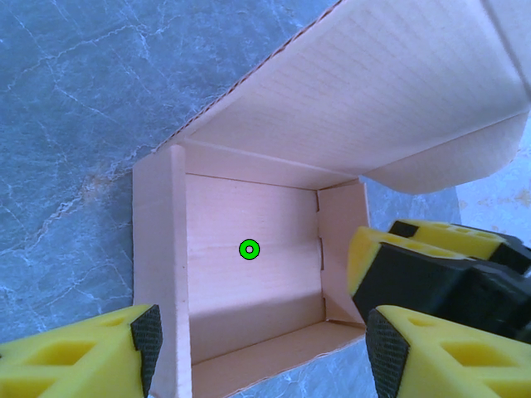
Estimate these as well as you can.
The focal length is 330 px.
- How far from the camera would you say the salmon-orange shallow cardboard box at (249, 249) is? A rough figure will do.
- about 202mm
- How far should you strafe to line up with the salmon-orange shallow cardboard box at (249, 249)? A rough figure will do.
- left 10mm
